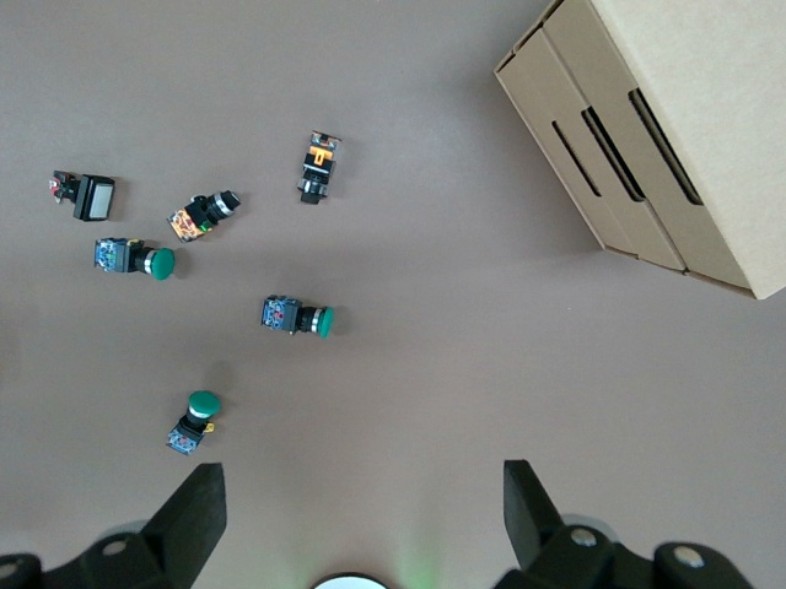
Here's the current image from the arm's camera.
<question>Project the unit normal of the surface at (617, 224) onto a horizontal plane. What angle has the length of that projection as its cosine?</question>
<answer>1 deg</answer>
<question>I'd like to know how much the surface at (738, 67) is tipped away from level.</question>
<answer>1 deg</answer>
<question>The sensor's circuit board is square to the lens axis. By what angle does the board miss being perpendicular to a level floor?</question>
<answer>77 deg</answer>
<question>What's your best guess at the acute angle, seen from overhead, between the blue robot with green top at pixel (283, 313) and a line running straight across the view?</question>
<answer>10 deg</answer>
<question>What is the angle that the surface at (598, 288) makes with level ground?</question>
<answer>0 deg</answer>
